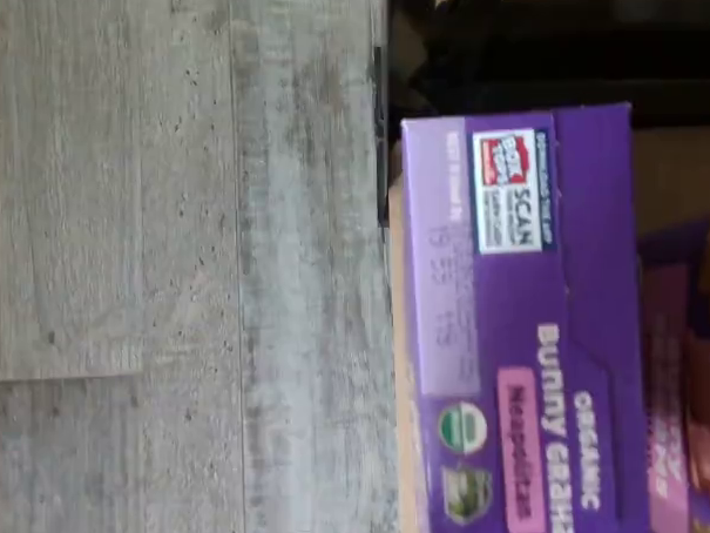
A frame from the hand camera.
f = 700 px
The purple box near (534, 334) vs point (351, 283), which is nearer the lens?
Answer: purple box near (534, 334)
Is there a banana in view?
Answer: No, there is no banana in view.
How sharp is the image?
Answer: Somewhat blurry.
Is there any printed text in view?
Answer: Yes, there is printed text on the packaging.
